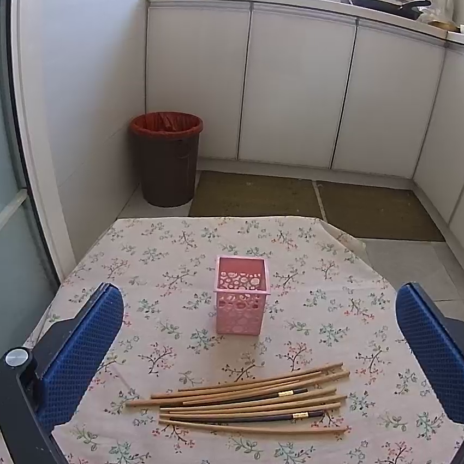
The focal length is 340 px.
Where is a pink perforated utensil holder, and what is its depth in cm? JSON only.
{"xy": [241, 276], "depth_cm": 51.3}
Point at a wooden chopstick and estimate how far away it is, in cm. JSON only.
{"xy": [180, 424], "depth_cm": 34.6}
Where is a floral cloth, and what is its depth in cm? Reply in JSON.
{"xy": [168, 320], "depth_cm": 49.6}
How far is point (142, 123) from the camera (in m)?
1.199
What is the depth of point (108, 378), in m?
0.386
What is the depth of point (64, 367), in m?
0.070
